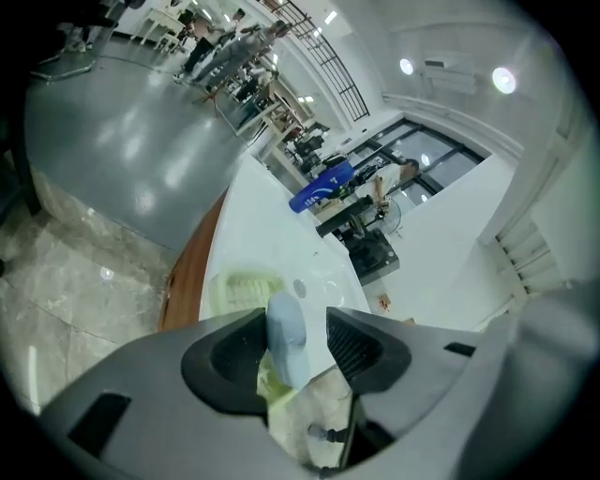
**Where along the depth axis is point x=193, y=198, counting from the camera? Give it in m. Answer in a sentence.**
Seen from the camera, point x=193, y=198 lies at a depth of 0.91m.

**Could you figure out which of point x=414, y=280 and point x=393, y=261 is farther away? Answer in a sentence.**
Of the two, point x=414, y=280 and point x=393, y=261, the farther is point x=414, y=280.

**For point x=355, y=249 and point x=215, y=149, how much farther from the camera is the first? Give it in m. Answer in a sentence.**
The additional distance from the camera to point x=355, y=249, beyond point x=215, y=149, is 0.73m.

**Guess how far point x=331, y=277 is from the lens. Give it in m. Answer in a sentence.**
As far as I can tell, point x=331, y=277 is 0.41m from the camera.

